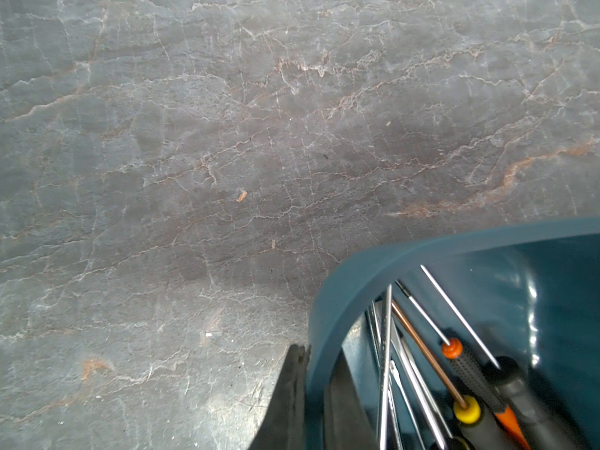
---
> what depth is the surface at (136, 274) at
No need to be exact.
The surface at (136, 274) lies at roughly 18cm from the camera.
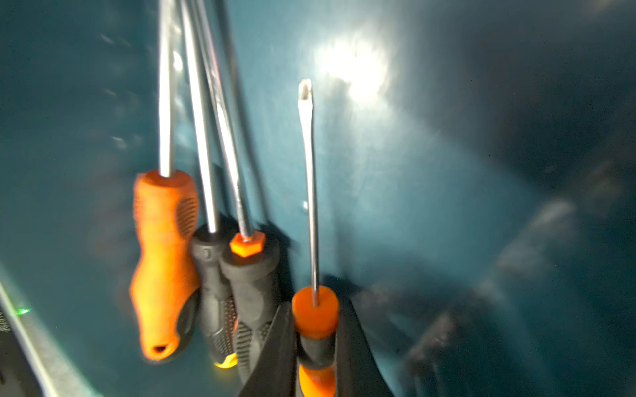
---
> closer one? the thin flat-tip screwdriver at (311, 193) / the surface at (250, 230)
Of the two, the thin flat-tip screwdriver at (311, 193) and the surface at (250, 230), the one nearest the camera is the thin flat-tip screwdriver at (311, 193).
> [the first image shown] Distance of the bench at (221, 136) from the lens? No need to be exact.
The picture puts the bench at (221, 136) at a depth of 19cm.
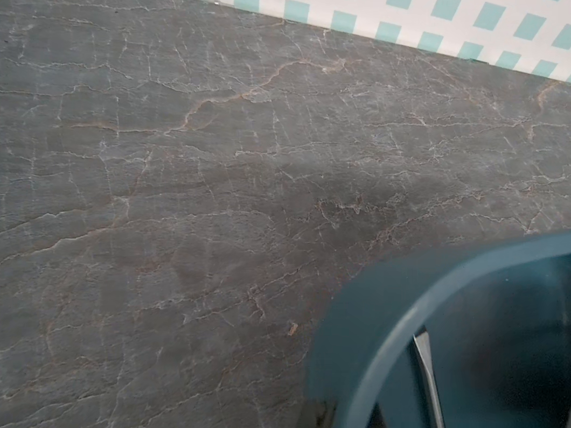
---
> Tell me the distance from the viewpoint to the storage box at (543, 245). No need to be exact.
Along the camera's viewing axis, the storage box at (543, 245) is 8cm out.
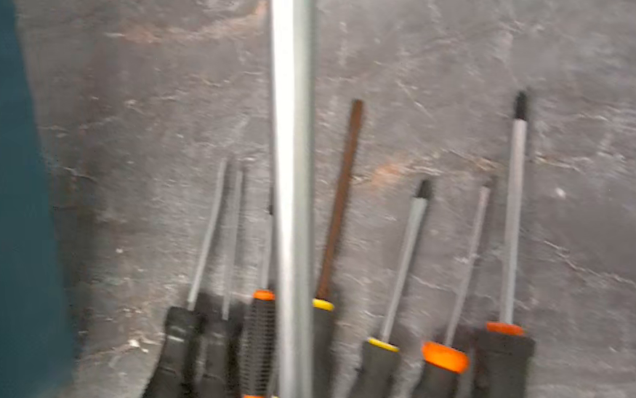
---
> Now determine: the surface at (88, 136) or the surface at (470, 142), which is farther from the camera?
Between the surface at (88, 136) and the surface at (470, 142), the object deeper in the scene is the surface at (88, 136).
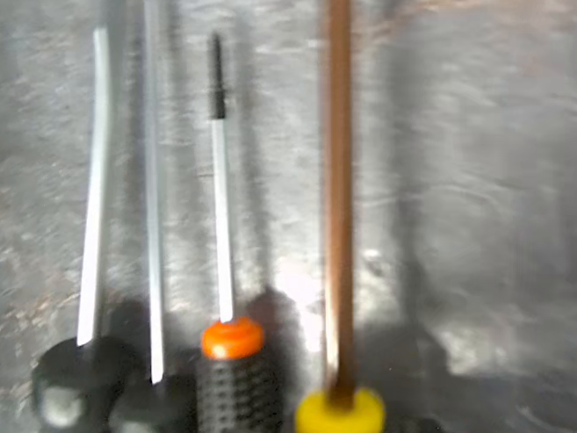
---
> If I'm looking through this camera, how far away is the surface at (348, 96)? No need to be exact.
Measured from the camera, the surface at (348, 96) is 10cm away.
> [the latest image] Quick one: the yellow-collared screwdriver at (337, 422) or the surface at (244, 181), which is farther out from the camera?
Between the surface at (244, 181) and the yellow-collared screwdriver at (337, 422), the more distant from the lens is the surface at (244, 181).
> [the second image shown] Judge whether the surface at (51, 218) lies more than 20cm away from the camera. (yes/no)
no
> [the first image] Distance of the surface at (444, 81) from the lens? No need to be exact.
Measured from the camera, the surface at (444, 81) is 19cm away.
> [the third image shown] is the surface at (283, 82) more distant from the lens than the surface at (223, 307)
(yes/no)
yes
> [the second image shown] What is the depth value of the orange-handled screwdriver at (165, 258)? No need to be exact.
From the lens, the orange-handled screwdriver at (165, 258) is about 10cm away.
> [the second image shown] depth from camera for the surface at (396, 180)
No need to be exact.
In camera coordinates, the surface at (396, 180) has a depth of 7cm.
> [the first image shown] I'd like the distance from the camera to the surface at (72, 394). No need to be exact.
The surface at (72, 394) lies at roughly 17cm from the camera.
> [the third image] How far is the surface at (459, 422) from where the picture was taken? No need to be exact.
The surface at (459, 422) is at a depth of 14cm.
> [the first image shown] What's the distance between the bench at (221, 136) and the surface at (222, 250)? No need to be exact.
The surface at (222, 250) lies at a distance from the bench at (221, 136) of about 8cm.
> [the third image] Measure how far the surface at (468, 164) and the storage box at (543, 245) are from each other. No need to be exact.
In the real scene, the surface at (468, 164) and the storage box at (543, 245) are separated by 30cm, point to point.
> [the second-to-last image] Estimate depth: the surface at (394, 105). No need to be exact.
Along the camera's viewing axis, the surface at (394, 105) is 25cm out.
